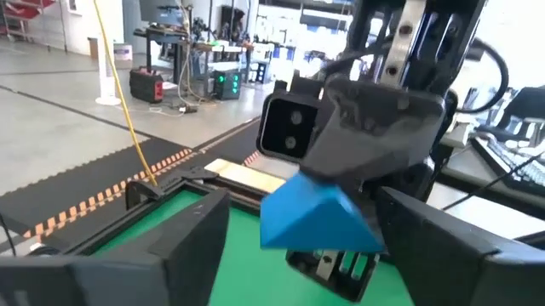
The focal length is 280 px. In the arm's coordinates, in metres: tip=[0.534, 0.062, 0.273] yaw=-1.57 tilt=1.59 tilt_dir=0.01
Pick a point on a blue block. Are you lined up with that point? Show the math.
Blue block: pixel (313, 218)
Where the gripper would land if lowered vertically: (300, 203)
Error right in the image ~ 0.001 m
Error up in the image ~ -0.023 m
Image right, in the arm's axes = (cos(yaw), sin(yaw)) = (cos(-1.57), sin(-1.57)) = (0.001, -1.000)
Image up, in the arm's axes = (-sin(yaw), cos(yaw)) = (1.000, 0.001)
Move = error right * image right + error up * image up = 0.001 * (0.001, -1.000) + (-0.023) * (1.000, 0.001) = (-0.023, -0.001) m
Target = tip + move = (0.534, 0.062) + (-0.023, -0.001) = (0.511, 0.061) m
Distance to move = sqrt((-0.023)**2 + (-0.001)**2) = 0.023 m
Lined up (within 0.02 m)? 0.023 >= 0.02, so no
